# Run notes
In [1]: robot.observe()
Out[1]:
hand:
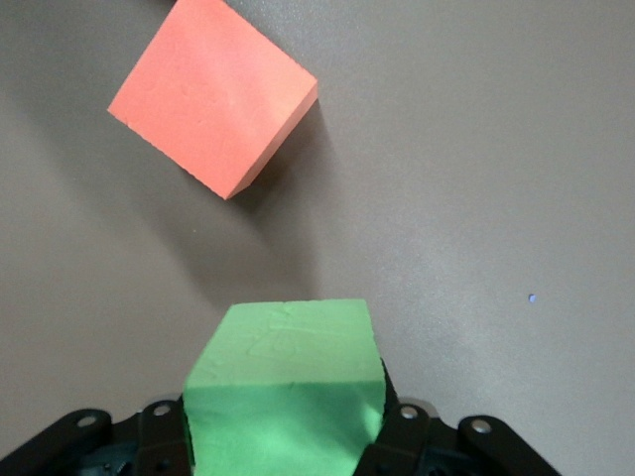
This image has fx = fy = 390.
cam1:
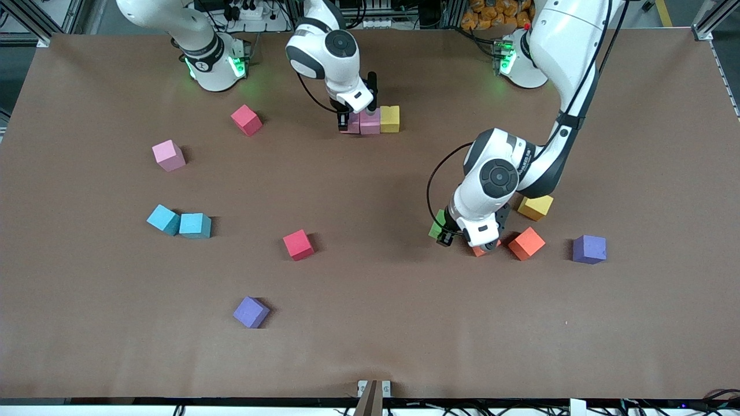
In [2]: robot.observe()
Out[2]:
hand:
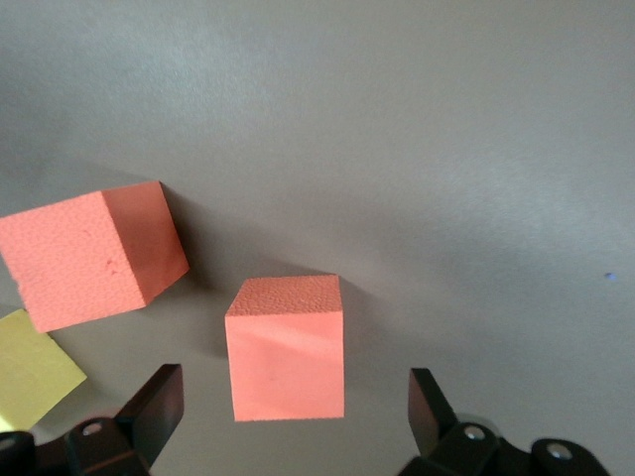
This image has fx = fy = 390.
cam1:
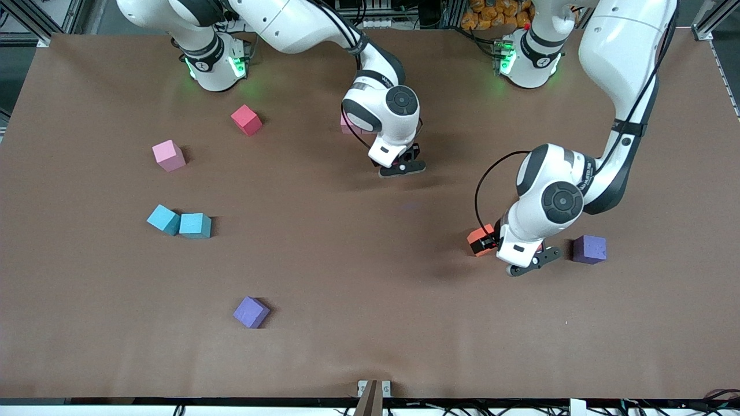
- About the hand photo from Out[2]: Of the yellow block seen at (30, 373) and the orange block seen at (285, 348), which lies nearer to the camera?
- The orange block, I think.
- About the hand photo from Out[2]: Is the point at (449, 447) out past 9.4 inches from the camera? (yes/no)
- No
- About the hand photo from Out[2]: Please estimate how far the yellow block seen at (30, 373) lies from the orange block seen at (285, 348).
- Best guess: 6.6 inches.
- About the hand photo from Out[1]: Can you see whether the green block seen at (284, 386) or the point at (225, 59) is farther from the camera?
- The point at (225, 59) lies farther out.
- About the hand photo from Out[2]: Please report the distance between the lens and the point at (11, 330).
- The camera is 9.5 inches from the point at (11, 330).
